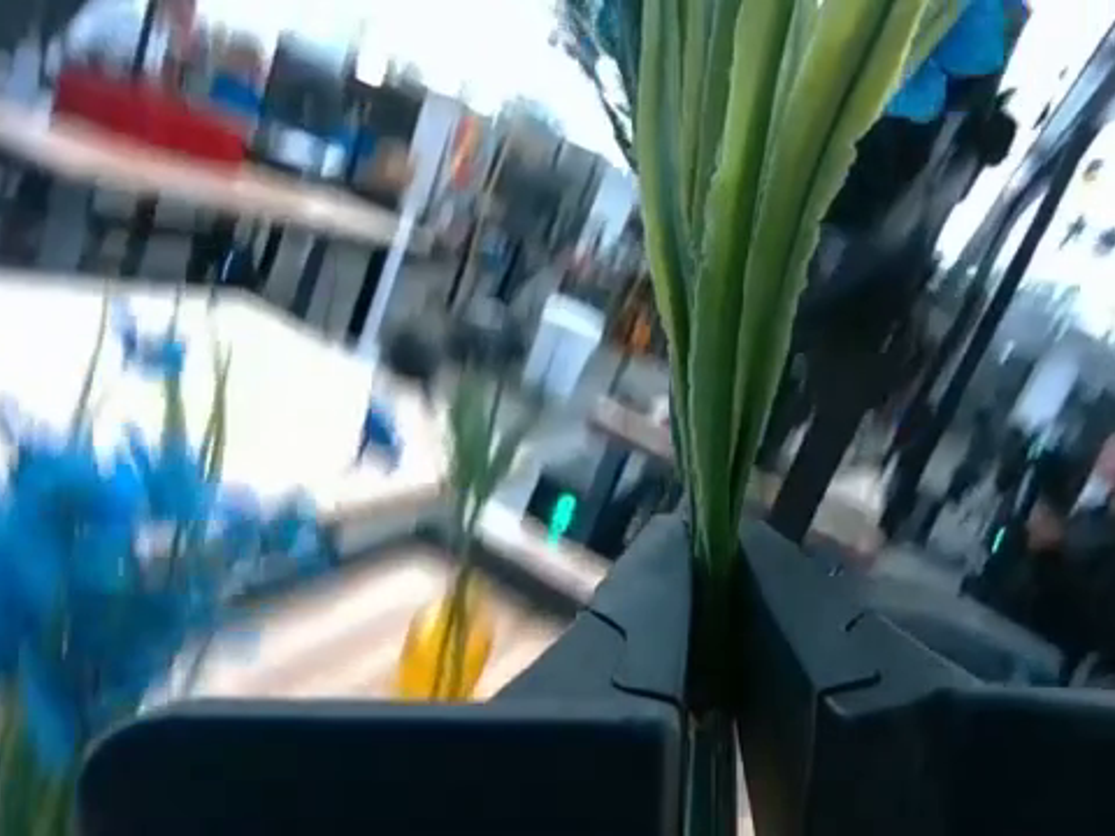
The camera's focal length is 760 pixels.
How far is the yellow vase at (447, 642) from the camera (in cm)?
59.3
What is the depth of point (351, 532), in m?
0.82
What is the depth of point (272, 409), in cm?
106.8
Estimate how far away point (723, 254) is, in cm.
9.5
